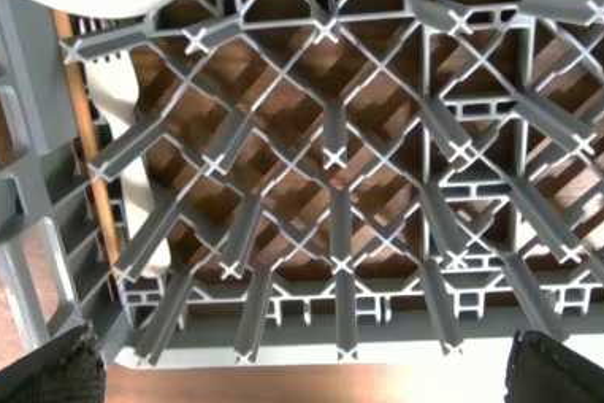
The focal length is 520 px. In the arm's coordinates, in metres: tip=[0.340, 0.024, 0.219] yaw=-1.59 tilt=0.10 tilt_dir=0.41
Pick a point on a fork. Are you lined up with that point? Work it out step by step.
Fork: pixel (111, 81)
Where the gripper would land: (322, 127)
Error right in the picture ≈ -0.115 m
Error up in the picture ≈ 0.015 m
Picture right, in the arm's axes = (cos(yaw), sin(yaw)) = (cos(-1.59), sin(-1.59)) = (-0.019, -1.000)
Picture up, in the arm's axes = (-sin(yaw), cos(yaw)) = (1.000, -0.019)
Move = error right × picture right + error up × picture up = -0.115 × (-0.019, -1.000) + 0.015 × (1.000, -0.019) = (0.017, 0.115) m
Goal = tip + move = (0.340, 0.024) + (0.017, 0.115) = (0.357, 0.139) m
Distance to move = √(0.017² + 0.115²) = 0.116 m
Lined up (within 0.02 m)? 0.116 ≥ 0.02, so no
